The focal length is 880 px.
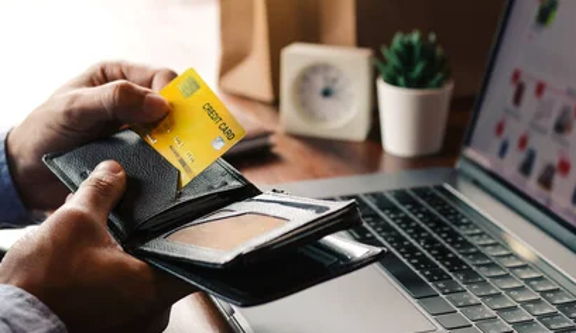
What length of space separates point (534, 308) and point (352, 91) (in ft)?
1.67

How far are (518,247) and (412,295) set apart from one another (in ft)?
0.53

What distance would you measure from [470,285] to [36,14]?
1.27 meters

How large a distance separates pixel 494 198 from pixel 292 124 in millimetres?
340

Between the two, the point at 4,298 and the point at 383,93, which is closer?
the point at 4,298

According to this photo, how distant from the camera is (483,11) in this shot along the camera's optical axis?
1298 mm

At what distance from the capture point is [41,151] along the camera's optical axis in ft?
3.09

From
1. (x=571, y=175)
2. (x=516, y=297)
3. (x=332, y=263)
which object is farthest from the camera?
(x=571, y=175)

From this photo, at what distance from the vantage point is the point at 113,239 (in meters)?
0.72

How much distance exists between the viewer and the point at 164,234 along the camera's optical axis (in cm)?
71

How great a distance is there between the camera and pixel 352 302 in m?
0.77

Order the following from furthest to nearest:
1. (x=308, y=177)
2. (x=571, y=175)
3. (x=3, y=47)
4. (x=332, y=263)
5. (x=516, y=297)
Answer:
1. (x=3, y=47)
2. (x=308, y=177)
3. (x=571, y=175)
4. (x=516, y=297)
5. (x=332, y=263)

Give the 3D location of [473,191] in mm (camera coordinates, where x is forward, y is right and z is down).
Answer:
(1015, 215, 29)

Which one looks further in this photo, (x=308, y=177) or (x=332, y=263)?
(x=308, y=177)

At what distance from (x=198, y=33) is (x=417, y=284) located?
3.35 ft

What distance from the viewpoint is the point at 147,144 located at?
32.5 inches

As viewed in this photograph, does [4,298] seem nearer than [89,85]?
Yes

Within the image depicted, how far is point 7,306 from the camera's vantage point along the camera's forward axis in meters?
0.66

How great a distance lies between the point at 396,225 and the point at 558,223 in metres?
0.17

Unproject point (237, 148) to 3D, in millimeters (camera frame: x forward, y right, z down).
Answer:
(1142, -65, -23)

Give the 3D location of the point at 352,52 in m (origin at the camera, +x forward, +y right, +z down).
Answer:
(1.18, 0.09, -0.15)

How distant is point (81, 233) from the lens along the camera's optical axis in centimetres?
70

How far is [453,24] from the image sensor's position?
51.0 inches
